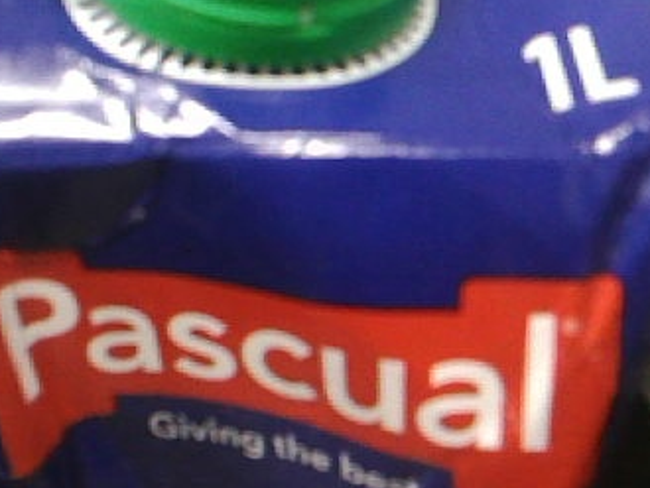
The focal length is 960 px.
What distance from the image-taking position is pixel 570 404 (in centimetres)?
7.3

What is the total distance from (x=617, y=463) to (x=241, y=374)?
3.8cm

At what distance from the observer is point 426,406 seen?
7.3 centimetres

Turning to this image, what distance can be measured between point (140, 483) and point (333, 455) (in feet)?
0.055

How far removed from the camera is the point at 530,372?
71 mm

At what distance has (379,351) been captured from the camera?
0.070 meters

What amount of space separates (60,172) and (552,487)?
0.046m

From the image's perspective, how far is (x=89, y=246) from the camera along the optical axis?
6.5cm

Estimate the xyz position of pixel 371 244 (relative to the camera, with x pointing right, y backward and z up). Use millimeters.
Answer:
(3, -64, 0)

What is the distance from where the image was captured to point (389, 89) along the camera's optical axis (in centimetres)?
6.3

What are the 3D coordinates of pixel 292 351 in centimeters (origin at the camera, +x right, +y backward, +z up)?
(-0.2, -7.0, -0.8)

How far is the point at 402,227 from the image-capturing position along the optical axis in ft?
0.206

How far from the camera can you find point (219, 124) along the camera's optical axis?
0.200 ft

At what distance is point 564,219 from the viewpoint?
0.062 m

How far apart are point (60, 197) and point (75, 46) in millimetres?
11

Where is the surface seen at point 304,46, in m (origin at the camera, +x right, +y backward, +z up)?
(-0.001, -0.062, 0.013)

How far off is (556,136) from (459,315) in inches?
0.56
